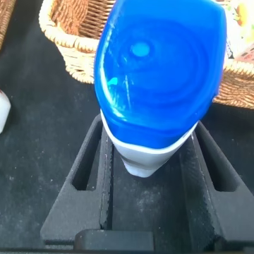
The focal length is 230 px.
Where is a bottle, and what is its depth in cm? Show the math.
Location: (158, 78)
Endpoints: (95, 88), (218, 88)
Apparent size = 218 - 95 = 123 px
Real size: about 3.1 cm
Depth = focal length * real size / apparent size = 230 * 3.1 / 123 = 5.8 cm
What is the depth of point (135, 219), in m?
0.198
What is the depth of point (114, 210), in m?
0.202
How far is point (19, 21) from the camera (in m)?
0.258
